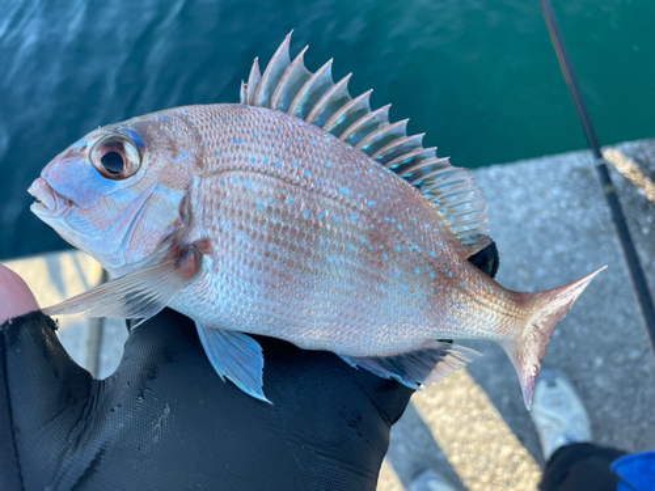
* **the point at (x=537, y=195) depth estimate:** 1.05 m.
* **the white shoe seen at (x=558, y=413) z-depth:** 0.84 m.
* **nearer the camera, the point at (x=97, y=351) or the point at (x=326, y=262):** The point at (x=326, y=262).
